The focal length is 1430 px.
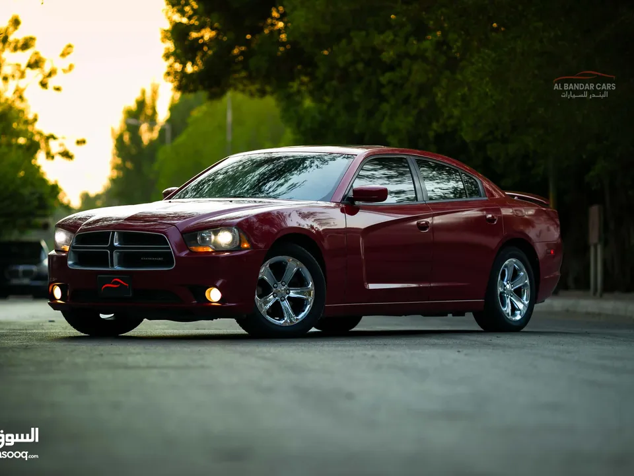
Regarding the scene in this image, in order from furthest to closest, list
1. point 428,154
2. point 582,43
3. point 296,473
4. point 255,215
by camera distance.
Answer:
1. point 582,43
2. point 428,154
3. point 255,215
4. point 296,473

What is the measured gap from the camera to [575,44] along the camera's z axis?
69.4 feet

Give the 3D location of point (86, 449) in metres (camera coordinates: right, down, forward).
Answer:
(-0.92, 0.84, 5.68)

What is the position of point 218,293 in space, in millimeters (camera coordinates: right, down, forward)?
(-754, 426, 10917)

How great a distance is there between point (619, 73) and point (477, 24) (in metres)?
3.16

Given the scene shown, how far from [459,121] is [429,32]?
207cm

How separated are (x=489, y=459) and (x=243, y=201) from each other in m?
6.55

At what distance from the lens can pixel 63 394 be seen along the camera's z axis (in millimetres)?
7284

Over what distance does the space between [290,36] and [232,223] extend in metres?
19.4

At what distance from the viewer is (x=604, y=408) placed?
7.06 meters

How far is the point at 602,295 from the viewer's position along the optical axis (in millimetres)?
27541

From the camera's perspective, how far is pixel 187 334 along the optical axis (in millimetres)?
12633

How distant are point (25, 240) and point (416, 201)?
2608 cm

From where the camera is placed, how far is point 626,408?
706 centimetres

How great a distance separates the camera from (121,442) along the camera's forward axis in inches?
230

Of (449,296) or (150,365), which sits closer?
(150,365)

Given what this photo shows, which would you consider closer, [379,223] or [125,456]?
[125,456]

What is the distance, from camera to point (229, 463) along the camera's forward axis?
5392 mm

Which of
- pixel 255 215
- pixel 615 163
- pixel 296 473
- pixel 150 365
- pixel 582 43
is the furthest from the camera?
pixel 615 163

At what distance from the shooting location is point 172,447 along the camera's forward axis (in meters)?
5.72

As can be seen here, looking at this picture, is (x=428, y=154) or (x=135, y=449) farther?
(x=428, y=154)

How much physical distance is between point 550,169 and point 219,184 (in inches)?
677

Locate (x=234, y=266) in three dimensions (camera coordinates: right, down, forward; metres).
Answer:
(-0.64, 0.22, 11.00)
